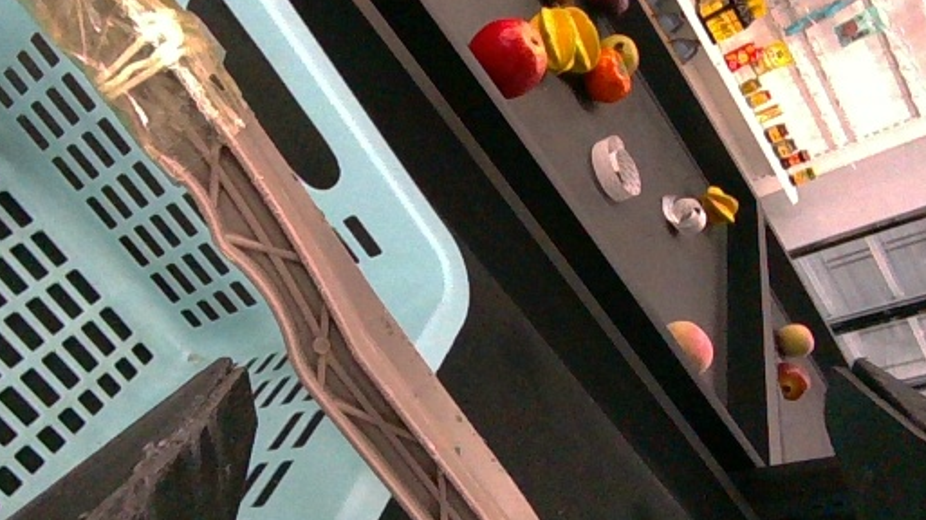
Q1. Could you estimate how far the basket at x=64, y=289 is from the fingertips of the gripper?
a. 2 inches
b. 7 inches
c. 3 inches
d. 15 inches
A1. d

